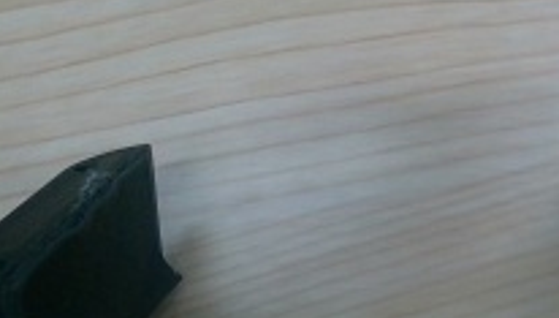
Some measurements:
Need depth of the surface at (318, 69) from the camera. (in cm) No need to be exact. 12cm
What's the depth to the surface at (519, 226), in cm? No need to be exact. 10cm
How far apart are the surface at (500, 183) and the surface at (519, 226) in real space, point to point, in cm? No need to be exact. 1cm
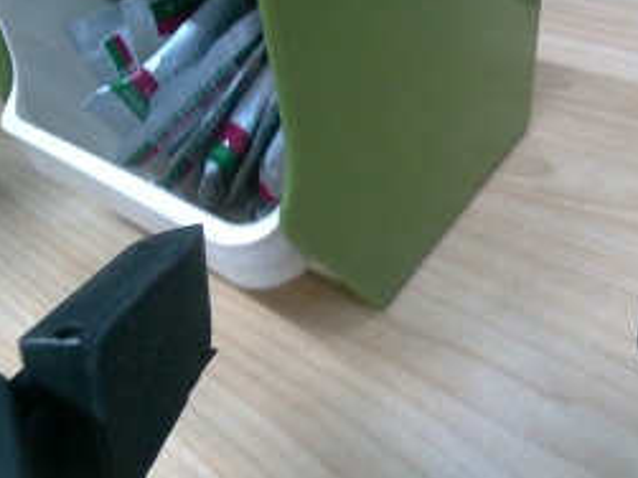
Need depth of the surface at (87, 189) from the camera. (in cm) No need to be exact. 18cm
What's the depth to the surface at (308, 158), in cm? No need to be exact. 13cm
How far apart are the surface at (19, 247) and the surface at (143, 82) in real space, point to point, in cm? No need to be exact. 11cm
